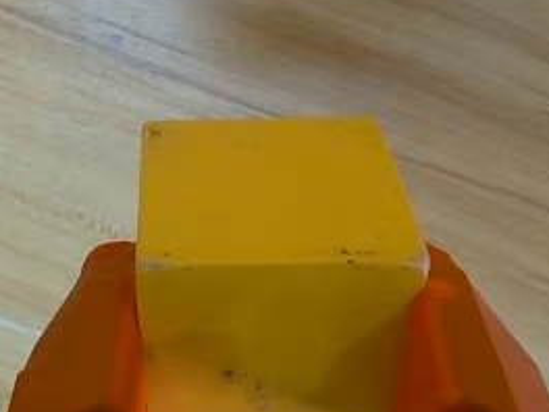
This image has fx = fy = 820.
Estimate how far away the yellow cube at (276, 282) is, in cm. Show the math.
Real size ~ 4.2 cm
Edges: (138, 282), (423, 282)
Size in pixels = 423 - 138 = 285 px
Distance from the camera = focal length * real size / size in pixels = 820 * 4.2 / 285 = 12.1 cm
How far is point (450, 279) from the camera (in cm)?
12.4
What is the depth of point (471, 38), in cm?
20.1
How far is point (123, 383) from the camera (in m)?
0.109
